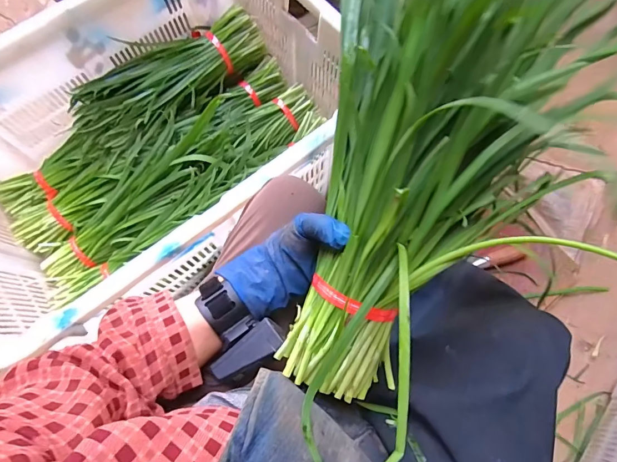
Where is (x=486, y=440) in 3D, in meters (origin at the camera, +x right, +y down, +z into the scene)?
(0.158, 0.185, 0.329)

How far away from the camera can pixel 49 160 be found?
773 millimetres

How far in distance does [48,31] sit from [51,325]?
1.631 ft

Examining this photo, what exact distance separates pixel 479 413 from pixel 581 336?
2.084 ft

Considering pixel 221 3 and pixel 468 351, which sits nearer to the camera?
pixel 468 351

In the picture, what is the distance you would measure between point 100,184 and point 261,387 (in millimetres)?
587

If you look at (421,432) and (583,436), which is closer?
(421,432)

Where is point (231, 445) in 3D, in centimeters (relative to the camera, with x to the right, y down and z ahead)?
(-4.6, 12.9, 22.6)

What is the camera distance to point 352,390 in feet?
1.031

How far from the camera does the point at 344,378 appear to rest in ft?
1.031

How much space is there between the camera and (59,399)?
0.247 metres

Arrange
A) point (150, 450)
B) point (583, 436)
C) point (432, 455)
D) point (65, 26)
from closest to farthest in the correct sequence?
point (150, 450)
point (432, 455)
point (65, 26)
point (583, 436)

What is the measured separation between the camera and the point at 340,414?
1.154 ft

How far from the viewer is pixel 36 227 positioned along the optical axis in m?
0.707

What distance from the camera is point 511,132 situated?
0.253 meters

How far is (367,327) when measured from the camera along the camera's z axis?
0.309 meters

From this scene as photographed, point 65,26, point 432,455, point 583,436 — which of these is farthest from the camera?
point 583,436

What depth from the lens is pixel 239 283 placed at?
35.6cm

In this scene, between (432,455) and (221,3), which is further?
(221,3)

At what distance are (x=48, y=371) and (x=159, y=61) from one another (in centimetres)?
66.3

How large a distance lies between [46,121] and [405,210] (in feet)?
2.498

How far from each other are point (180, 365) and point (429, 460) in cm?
23.8

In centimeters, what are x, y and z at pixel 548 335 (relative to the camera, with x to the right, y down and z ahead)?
(23.8, 10.4, 37.1)
